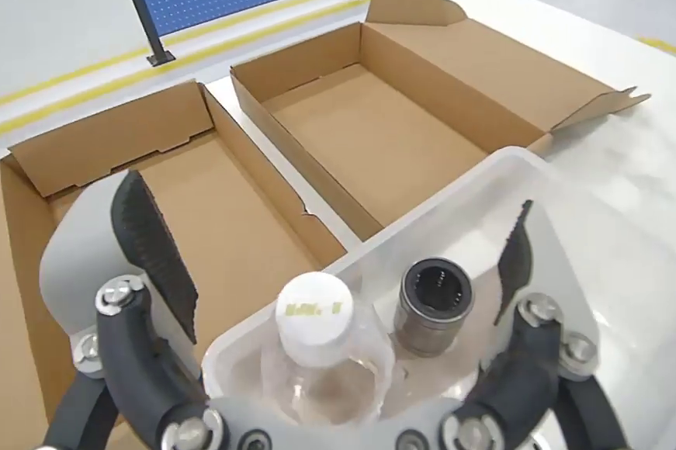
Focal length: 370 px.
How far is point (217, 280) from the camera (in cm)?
34.4
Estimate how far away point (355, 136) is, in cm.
47.7
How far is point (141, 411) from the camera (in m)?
0.07
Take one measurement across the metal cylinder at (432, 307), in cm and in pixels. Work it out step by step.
Physical size ≈ 4.7 cm
Opposite edges: (398, 302), (468, 313)
Size in pixels = √((468 − 398)² + (313 − 302)²) = 71 px
